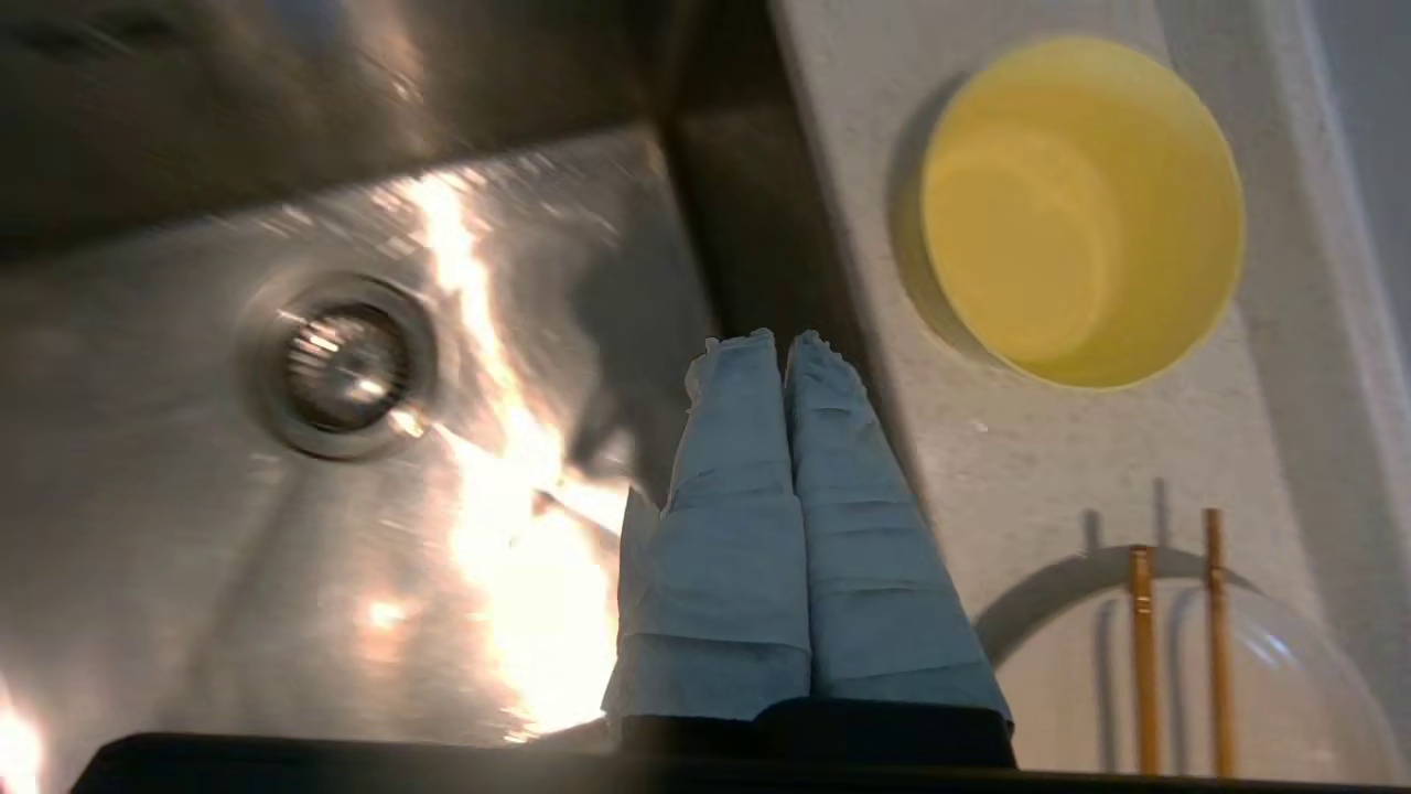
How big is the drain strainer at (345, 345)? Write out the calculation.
True size ≈ 11.6 cm
Opposite edges: (345, 276), (345, 458)
Size in pixels = 458 − 276 = 182 px
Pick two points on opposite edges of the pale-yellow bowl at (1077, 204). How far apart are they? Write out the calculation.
True size ≈ 13.1 cm
Opposite edges: (1026, 49), (1137, 382)
Size in pixels = √((1137 − 1026)² + (382 − 49)²) = 351 px
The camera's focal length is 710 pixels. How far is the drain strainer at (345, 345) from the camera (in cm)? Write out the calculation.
Depth = focal length × true size ÷ size in pixels = 710 × 11.6 ÷ 182 = 45.3 cm
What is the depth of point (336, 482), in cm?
44.8
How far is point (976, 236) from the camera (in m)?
0.295
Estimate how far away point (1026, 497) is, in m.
0.285
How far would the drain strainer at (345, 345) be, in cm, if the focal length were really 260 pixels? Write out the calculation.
Depth = focal length × true size ÷ size in pixels = 260 × 11.6 ÷ 182 = 16.6 cm
